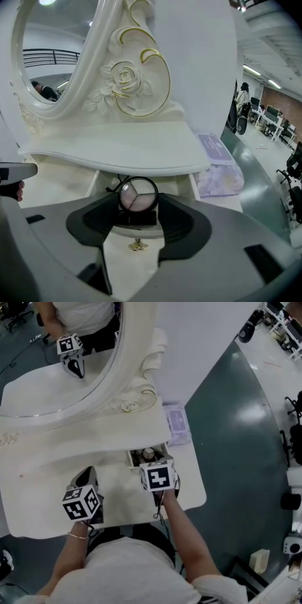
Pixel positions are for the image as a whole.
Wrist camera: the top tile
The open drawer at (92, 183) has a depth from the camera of 104 millimetres.
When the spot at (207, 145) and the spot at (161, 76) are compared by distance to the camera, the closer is the spot at (161, 76).
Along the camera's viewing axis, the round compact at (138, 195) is 99 millimetres out.
